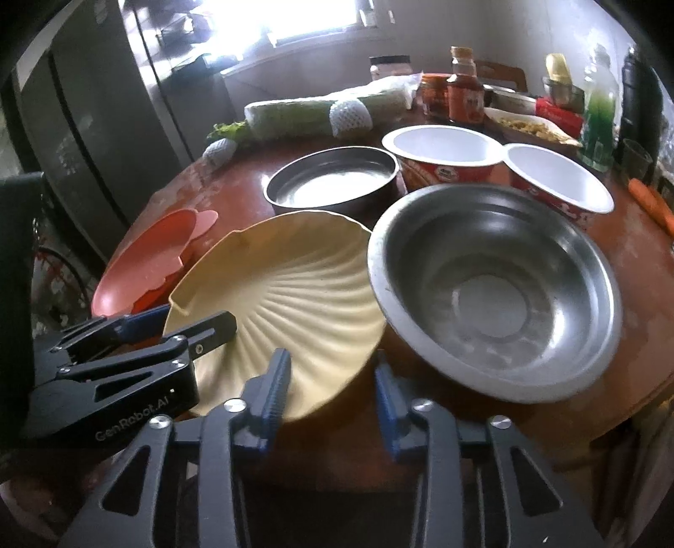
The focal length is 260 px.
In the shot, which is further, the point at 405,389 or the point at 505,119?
the point at 505,119

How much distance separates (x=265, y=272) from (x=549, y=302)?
19.6 centimetres

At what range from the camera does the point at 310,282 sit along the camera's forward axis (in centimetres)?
16.3

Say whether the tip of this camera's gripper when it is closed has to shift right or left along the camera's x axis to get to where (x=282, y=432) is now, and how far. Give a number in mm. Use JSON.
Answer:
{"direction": "left", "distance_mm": 28}

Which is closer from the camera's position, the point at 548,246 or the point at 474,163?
the point at 548,246

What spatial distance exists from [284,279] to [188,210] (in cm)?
17.1

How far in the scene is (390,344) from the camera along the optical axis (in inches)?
5.47

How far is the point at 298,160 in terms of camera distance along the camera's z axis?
285 mm

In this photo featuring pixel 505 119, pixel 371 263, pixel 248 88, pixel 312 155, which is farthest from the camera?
pixel 248 88

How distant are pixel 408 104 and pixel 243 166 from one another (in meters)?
0.297

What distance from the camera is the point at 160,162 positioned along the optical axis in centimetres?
73.3

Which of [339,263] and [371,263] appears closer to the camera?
[371,263]

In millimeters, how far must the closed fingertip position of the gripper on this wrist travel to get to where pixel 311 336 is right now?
19

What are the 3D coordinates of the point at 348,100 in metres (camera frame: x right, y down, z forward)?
(0.023, -0.277, 0.311)

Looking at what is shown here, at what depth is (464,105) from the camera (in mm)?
289

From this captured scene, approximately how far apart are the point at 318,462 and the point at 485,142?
0.277 m

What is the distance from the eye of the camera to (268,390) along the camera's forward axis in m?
0.087

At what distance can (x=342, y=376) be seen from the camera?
10.6 centimetres

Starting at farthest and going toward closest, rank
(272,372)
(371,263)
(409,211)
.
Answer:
(409,211)
(371,263)
(272,372)

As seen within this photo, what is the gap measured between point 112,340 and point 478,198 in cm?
25.9

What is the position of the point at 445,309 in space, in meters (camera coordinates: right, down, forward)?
(0.066, 0.012, 0.142)

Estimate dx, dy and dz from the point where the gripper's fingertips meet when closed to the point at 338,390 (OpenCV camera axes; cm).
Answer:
(0.1, 0.4, -3.1)

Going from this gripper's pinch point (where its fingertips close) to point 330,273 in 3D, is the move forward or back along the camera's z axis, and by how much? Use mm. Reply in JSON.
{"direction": "forward", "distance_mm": 32}

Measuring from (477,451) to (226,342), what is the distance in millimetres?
142

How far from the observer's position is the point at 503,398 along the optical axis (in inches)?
2.69

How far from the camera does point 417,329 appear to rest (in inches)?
3.65

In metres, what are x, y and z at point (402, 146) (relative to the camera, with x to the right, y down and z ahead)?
(0.064, -0.131, 0.208)
